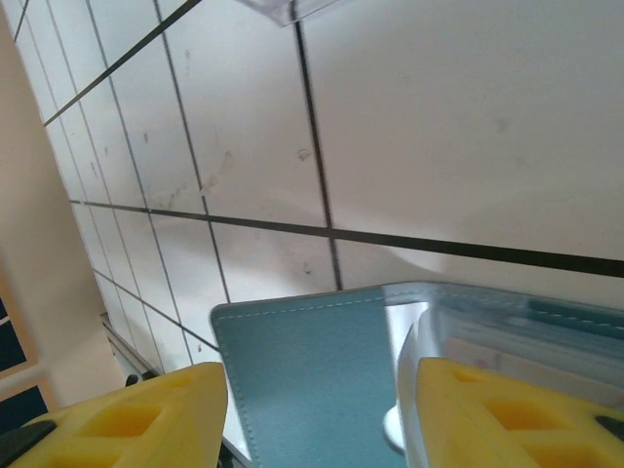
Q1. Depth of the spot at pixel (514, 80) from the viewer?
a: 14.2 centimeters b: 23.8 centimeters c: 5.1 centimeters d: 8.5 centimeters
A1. d

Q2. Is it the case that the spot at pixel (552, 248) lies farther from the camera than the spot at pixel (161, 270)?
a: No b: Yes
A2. a

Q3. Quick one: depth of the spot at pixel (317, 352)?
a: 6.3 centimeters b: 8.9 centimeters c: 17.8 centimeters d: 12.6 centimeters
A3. d

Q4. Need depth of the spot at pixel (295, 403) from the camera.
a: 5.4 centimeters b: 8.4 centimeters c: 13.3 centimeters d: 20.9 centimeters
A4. c

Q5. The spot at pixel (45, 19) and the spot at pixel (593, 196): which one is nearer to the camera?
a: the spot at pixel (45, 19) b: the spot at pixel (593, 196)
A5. b

